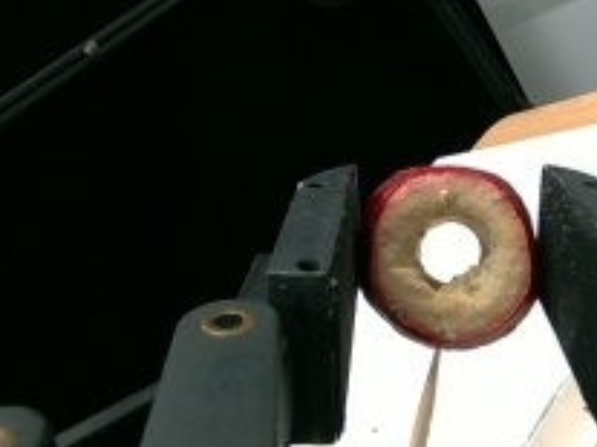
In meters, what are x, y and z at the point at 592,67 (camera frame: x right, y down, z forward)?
(0.769, -0.407, 1.524)

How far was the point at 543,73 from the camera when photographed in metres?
1.640

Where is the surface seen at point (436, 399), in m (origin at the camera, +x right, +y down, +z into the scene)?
(0.077, 0.097, 0.346)

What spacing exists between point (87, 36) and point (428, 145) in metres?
0.795

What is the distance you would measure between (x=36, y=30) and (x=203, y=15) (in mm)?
313

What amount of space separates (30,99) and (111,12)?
0.743 ft

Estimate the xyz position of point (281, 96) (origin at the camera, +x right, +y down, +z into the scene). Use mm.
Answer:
(-34, -281, 1391)

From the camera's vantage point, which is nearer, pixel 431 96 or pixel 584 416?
pixel 584 416

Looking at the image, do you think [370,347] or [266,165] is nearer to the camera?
[370,347]

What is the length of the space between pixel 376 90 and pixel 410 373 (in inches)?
46.26

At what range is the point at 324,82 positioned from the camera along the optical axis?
1.431 metres

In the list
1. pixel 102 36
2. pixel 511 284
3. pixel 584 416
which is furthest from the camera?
pixel 102 36

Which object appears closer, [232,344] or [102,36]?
[232,344]

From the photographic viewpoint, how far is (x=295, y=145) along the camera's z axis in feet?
4.596

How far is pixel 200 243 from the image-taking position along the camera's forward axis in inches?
52.03

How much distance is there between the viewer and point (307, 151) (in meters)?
1.413

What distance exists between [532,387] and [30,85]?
112.9cm

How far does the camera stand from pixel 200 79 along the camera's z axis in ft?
4.350

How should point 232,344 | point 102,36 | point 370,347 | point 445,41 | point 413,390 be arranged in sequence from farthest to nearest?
point 445,41, point 102,36, point 370,347, point 413,390, point 232,344

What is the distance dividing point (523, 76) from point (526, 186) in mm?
1364

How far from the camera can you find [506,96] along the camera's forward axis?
150.5 cm

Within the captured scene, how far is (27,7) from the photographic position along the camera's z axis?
120.3 cm

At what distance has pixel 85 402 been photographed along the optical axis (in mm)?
1239
